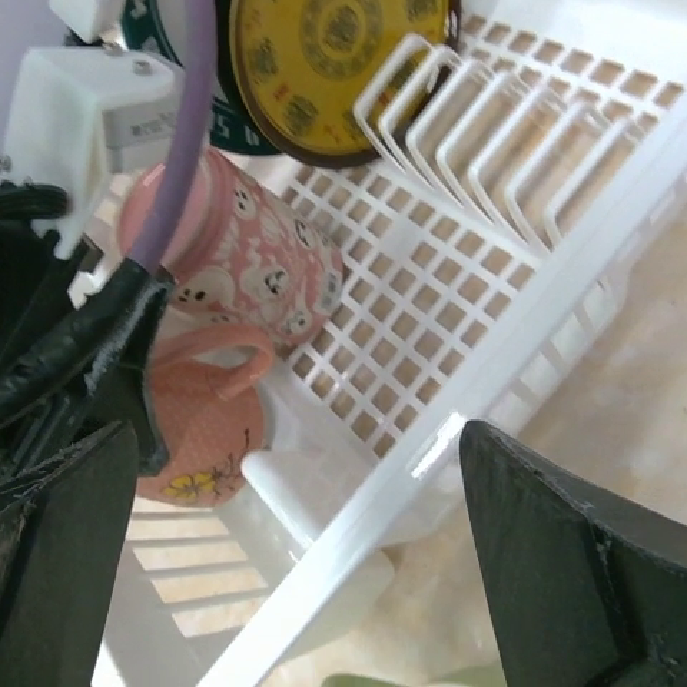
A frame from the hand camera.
1. Quick one: the pink mug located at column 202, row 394 relative to the gripper fingertips, in m, axes x forward, y left, z up?
(0.162, 0.053, -0.003)
2. Please state where the pink handle is relative to the camera as three numbers (x, y, z) in m, using axes x forward, y left, z up.
(0.310, 0.048, 0.005)
